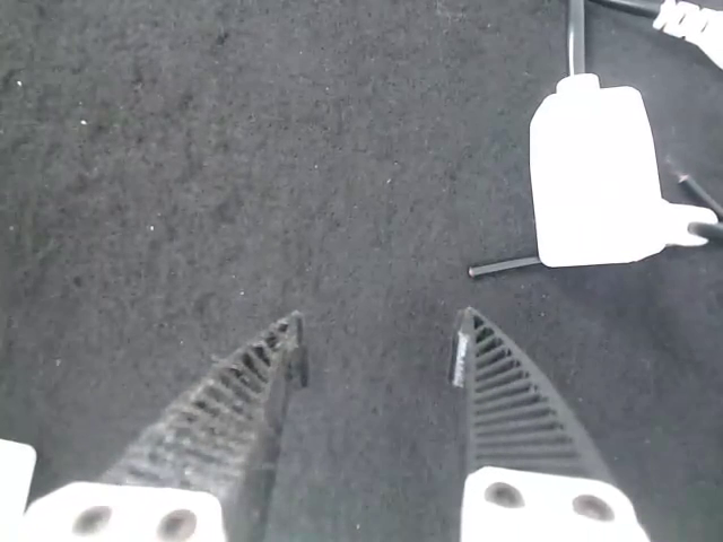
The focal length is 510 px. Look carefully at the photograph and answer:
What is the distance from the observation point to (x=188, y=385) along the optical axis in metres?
0.165

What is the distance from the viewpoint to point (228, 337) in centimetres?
16.6

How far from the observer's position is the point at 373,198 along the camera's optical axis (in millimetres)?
168

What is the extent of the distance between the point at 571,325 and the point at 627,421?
0.032 metres

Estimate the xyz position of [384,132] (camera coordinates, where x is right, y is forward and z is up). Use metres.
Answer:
(0.010, 0.170, 0.043)

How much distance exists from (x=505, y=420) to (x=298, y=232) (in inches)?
3.77

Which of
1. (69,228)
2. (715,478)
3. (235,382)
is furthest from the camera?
(69,228)

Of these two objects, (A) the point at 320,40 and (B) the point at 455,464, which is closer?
(B) the point at 455,464

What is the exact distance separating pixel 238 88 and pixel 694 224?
5.97 inches

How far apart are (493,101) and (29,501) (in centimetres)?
19.8

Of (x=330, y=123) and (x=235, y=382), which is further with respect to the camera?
(x=330, y=123)

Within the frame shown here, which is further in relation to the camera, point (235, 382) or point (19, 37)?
point (19, 37)

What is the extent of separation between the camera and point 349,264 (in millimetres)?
166

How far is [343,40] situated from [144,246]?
0.097m

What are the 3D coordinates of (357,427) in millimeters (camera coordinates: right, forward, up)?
(1, 159, -51)

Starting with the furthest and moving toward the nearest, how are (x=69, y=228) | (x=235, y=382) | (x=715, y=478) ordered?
(x=69, y=228) → (x=715, y=478) → (x=235, y=382)

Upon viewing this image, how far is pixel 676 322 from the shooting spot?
15.5cm

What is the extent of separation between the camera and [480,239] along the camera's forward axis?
163mm

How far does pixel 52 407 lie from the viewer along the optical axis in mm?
167

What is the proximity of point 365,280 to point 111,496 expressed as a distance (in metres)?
0.101

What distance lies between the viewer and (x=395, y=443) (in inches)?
6.18

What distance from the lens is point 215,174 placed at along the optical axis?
17.3 cm

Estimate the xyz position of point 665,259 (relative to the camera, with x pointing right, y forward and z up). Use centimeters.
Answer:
(9.5, 15.8, 0.1)
